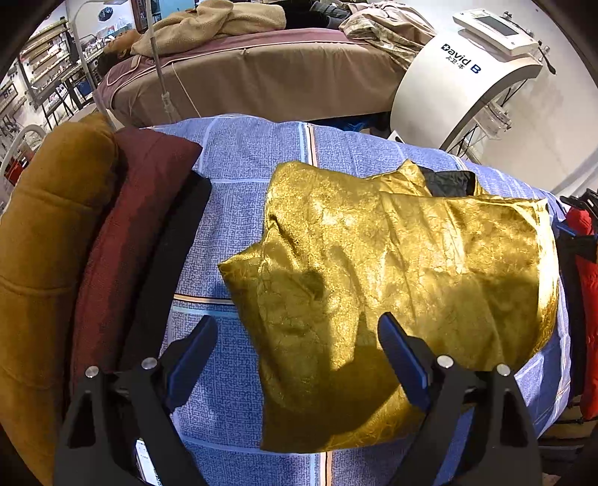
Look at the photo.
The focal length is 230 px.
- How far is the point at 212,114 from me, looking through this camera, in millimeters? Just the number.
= 743
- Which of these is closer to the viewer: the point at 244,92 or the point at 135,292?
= point at 135,292
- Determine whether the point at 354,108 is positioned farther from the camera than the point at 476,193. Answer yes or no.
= yes
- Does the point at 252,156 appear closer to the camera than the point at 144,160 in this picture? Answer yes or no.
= no
